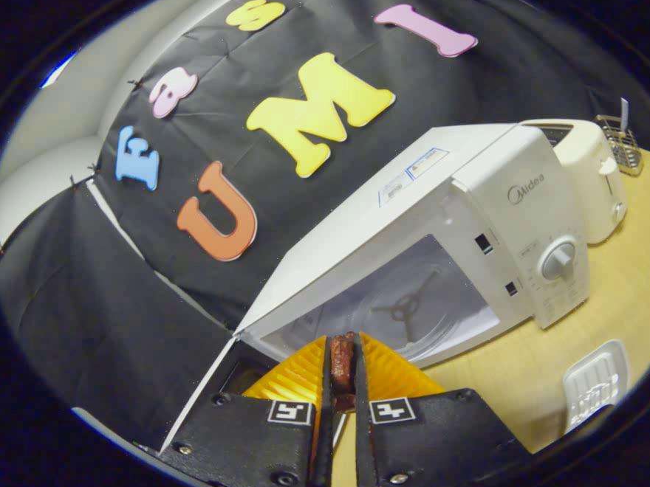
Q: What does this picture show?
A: A robot-style gripper is holding a small brownish object in front of an open white microwave on a wooden table.
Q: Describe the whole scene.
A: A black gripper with orange fingers holds a small reddish-brown item in front of a white microwave with its door open. The microwave sits on a light wood surface, with a cream-colored appliance and a wire rack beyond it. Colorful letters are attached to a black cloth backdrop behind it.
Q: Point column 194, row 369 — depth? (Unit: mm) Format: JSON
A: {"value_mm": 655}
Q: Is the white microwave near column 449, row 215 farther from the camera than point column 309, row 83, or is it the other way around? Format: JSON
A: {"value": "point column 309, row 83"}
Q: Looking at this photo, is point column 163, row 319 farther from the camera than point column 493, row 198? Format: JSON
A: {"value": true}
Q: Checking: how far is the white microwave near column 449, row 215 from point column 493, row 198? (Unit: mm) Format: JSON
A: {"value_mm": 38}
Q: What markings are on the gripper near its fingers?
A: There are black-and-white square tags, one on each side.
